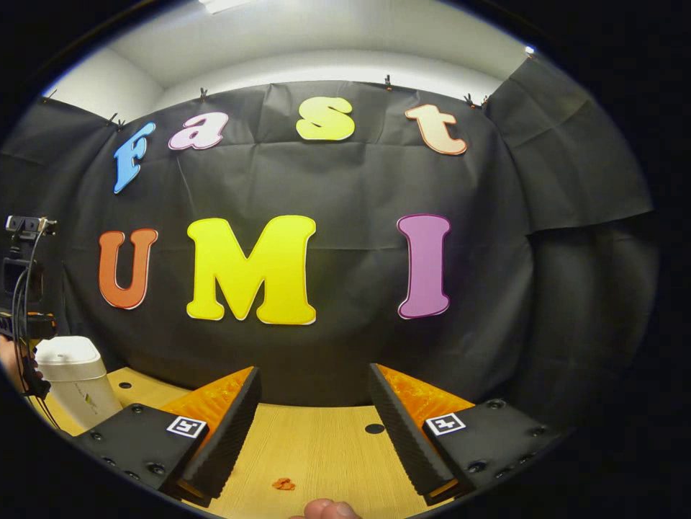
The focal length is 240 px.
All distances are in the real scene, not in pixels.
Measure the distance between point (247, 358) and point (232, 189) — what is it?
0.548m

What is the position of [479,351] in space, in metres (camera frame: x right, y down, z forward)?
(0.448, 0.325, 0.599)

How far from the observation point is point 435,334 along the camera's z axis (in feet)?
1.921

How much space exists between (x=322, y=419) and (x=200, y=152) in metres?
1.048

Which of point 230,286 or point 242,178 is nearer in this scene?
point 230,286

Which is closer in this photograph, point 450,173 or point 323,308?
point 323,308

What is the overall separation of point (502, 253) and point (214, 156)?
98.9 centimetres

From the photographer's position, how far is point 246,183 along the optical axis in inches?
23.12

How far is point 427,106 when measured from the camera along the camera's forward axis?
72.8 cm

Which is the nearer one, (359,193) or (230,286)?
(230,286)

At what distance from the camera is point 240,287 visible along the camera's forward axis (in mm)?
535

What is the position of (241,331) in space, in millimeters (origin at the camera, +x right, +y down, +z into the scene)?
(-267, 215, 529)

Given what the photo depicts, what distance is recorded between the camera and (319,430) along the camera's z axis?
0.470 meters

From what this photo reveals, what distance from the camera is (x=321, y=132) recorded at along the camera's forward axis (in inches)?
25.89

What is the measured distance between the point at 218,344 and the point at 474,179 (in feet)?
3.257

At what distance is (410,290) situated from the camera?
572 mm

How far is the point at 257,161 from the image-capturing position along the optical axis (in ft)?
1.994

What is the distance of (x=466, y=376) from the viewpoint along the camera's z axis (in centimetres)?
59.8

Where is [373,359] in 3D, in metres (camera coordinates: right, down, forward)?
(0.083, 0.306, 0.573)

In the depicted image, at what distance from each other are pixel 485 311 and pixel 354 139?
29.15 inches

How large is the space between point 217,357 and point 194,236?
1.314ft
